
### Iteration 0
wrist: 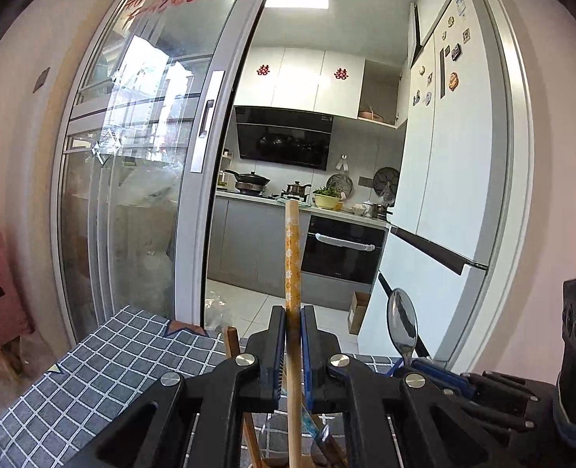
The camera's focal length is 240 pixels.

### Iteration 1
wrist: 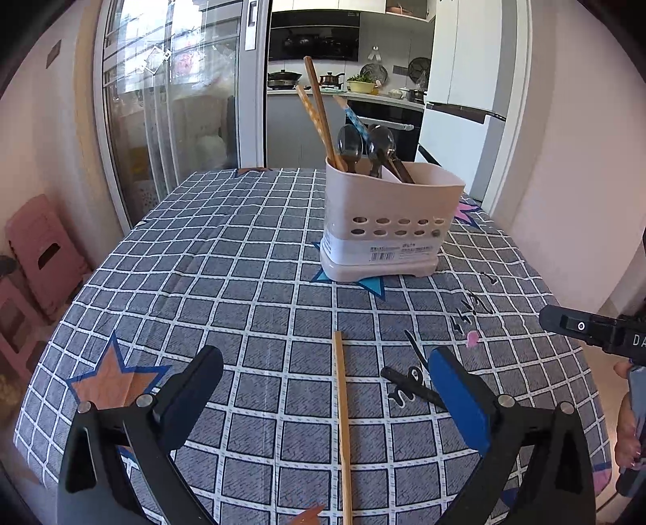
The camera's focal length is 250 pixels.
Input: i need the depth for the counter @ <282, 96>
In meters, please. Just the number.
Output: 1.57
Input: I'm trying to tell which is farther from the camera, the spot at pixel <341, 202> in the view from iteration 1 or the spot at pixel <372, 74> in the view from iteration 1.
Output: spot at pixel <372, 74> in the view from iteration 1
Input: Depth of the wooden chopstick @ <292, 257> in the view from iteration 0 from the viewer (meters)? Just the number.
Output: 0.13
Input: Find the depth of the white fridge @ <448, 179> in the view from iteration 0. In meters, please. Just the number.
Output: 0.64
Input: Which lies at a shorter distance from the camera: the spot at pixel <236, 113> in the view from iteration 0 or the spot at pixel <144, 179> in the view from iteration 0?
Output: spot at pixel <144, 179> in the view from iteration 0
